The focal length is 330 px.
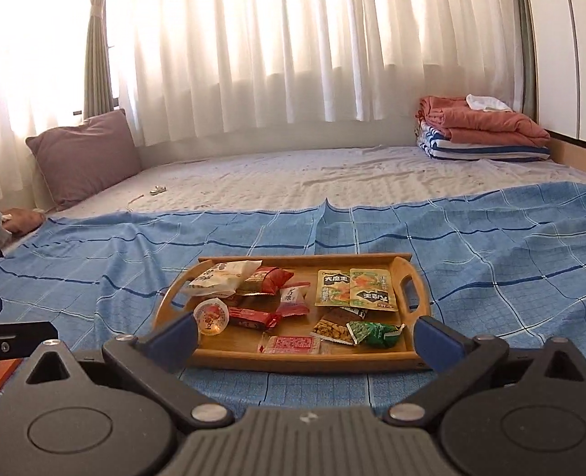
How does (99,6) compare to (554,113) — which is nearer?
(554,113)

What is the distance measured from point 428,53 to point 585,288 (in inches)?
57.33

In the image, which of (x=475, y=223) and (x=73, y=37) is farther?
(x=73, y=37)

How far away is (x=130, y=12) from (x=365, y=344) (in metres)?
2.036

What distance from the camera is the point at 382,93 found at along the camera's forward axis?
4.860 ft

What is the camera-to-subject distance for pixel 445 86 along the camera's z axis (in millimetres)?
1470

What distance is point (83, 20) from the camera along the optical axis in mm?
1304

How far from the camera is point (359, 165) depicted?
4.173 ft

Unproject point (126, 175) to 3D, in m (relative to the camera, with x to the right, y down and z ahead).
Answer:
(-0.887, -0.328, 1.636)

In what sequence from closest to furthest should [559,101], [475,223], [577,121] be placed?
1. [475,223]
2. [577,121]
3. [559,101]

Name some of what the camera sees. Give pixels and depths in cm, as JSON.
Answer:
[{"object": "tray", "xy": [305, 360], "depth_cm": 34.6}]

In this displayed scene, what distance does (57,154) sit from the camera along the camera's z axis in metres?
1.219

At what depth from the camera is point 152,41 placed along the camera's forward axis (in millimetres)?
1510

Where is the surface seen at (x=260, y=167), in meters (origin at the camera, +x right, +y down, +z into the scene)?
(-0.138, -0.301, 1.428)

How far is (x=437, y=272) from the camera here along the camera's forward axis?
511mm

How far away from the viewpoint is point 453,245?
581 millimetres

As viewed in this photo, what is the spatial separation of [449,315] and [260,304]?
0.261m

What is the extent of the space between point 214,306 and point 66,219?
0.950 metres
